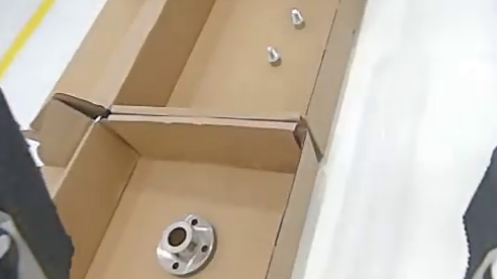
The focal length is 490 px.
- Looking at the hub at 188,245, how wide is it?
- 0.049 metres
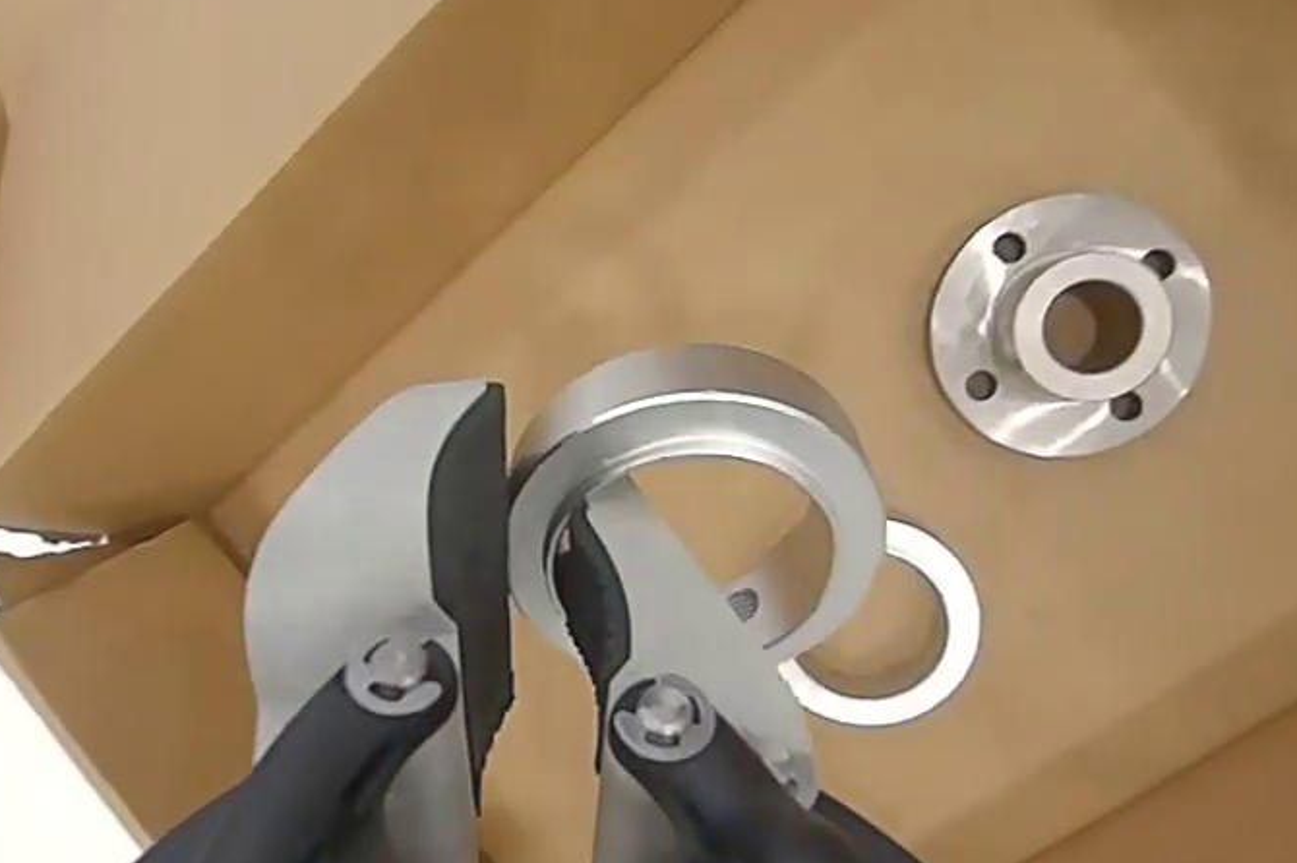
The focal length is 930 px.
- Looking at the flanged hub at 995,337, how wide is it?
- 0.057 metres
